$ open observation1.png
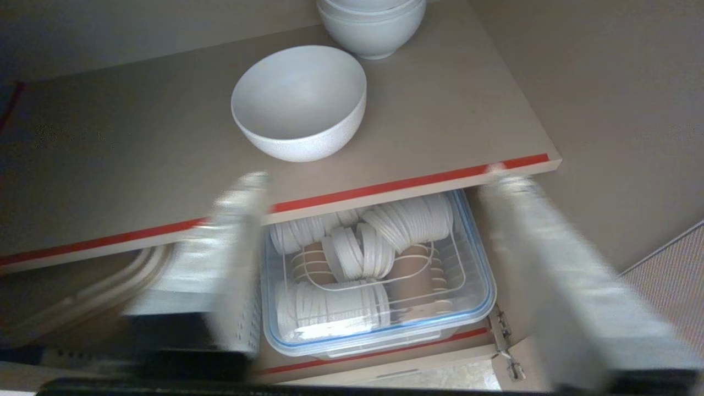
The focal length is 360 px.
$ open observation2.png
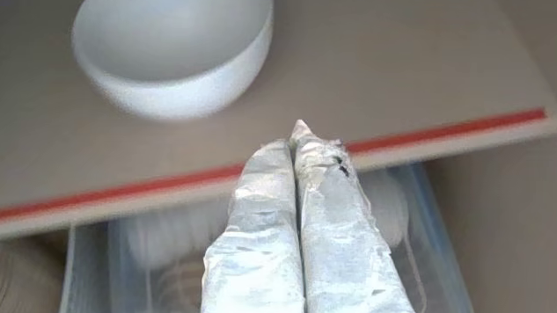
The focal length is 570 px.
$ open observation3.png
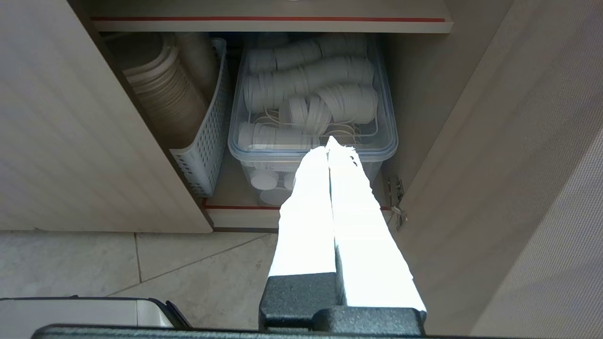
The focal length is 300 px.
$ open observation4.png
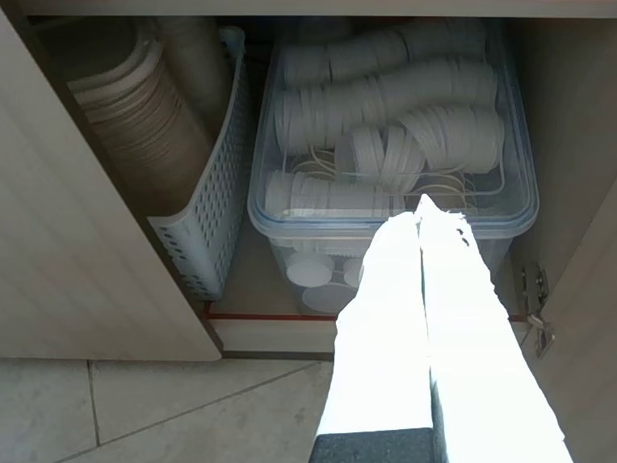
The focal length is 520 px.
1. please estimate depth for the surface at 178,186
0.643m.
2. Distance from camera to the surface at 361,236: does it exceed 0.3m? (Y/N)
Y.
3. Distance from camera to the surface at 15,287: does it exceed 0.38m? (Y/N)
Y.
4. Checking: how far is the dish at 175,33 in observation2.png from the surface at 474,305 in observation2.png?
0.373m.
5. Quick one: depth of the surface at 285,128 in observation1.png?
0.333m.
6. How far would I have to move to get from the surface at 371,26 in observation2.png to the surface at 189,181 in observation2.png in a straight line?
0.164m.
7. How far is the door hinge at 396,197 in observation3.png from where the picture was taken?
0.621m.
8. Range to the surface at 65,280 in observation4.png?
0.576m.
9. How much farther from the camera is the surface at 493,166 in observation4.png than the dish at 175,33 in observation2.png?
0.248m.
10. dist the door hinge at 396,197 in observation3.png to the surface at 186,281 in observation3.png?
0.519m.
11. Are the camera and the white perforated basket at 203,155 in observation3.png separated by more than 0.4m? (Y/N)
Y.
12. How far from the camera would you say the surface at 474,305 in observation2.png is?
0.535m.
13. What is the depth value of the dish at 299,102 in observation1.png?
0.345m.
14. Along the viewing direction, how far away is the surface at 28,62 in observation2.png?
0.410m.
